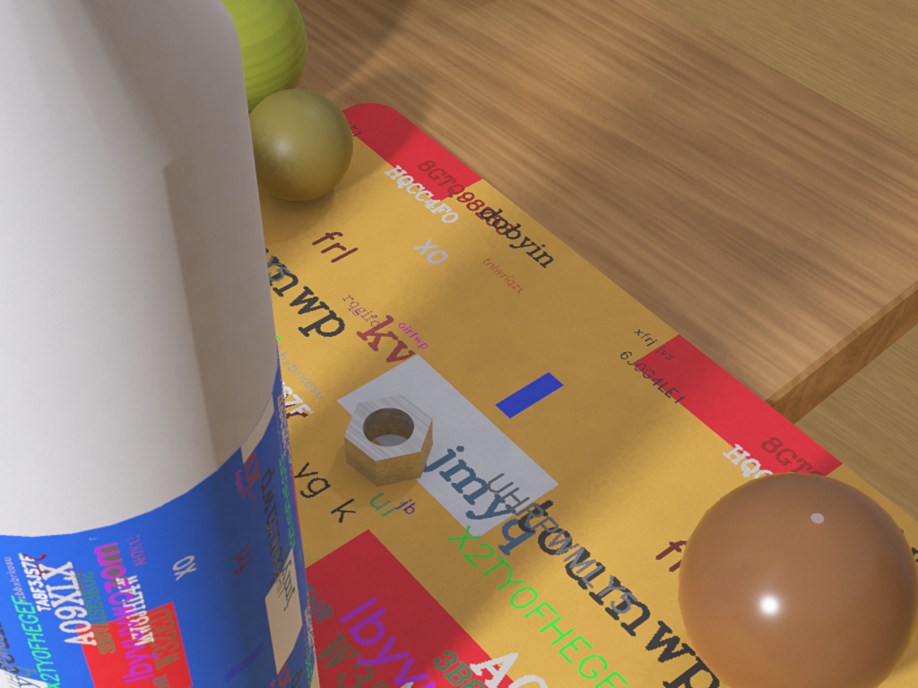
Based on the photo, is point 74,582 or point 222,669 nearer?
point 74,582

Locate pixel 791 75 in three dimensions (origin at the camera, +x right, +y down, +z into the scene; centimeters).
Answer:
(48.1, -38.9, 221.4)

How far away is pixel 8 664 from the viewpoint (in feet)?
1.08

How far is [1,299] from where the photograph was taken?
249 millimetres

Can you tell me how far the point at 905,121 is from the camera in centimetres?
214.0

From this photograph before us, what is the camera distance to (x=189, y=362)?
0.920ft

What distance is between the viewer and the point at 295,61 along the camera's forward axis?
60.6 centimetres

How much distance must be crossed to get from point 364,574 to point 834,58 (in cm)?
192.4

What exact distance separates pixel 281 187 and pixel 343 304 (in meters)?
0.05

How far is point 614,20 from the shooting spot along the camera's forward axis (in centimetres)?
68.6

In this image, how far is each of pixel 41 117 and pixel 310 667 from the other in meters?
0.20

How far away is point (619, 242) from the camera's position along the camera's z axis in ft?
1.91

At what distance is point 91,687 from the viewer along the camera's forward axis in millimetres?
333

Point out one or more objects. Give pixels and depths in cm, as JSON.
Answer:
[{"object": "nut", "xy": [385, 423], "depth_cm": 51.0}]

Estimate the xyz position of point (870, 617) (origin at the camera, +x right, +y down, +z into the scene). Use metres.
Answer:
(0.108, 0.072, 0.400)

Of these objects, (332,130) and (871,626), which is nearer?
(871,626)

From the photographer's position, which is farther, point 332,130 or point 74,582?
point 332,130

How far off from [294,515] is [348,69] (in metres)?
0.34
